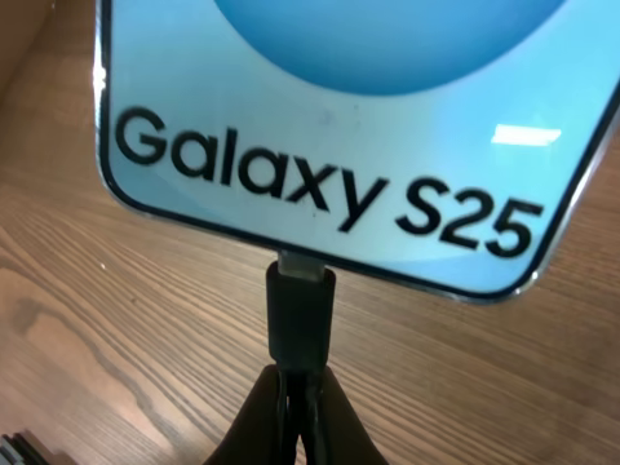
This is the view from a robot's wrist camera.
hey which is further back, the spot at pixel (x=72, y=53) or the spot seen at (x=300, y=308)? the spot at pixel (x=72, y=53)
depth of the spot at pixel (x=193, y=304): 41.5 cm
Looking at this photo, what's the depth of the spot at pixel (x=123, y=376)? 42.1 cm
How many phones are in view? One phone
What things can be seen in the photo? A phone, a black connector, dark gripper fingers, a wooden surface and a dark object in the bottom left corner
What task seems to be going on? A black connector seems to be being plugged into or pulled out of the bottom edge of a phone.
